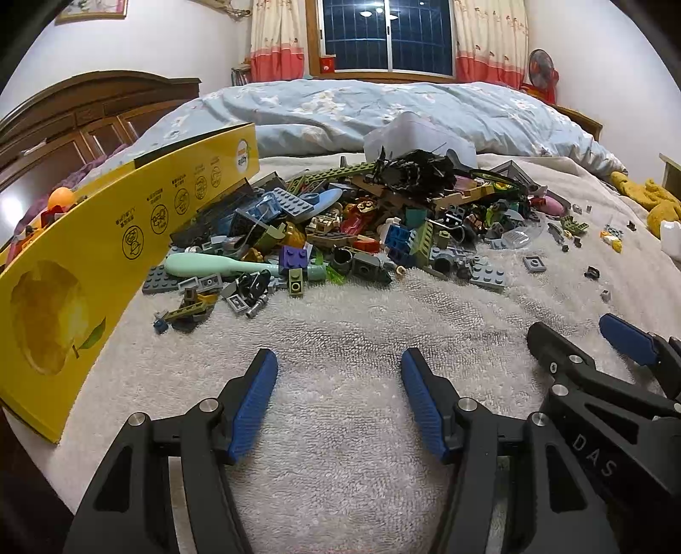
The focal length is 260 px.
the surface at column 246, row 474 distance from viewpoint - 3.0 inches
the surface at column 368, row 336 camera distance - 4.9 inches
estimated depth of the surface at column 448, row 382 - 3.3 inches
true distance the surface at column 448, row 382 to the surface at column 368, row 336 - 1.9 inches
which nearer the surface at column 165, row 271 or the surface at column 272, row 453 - the surface at column 272, row 453
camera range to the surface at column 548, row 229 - 7.5 inches
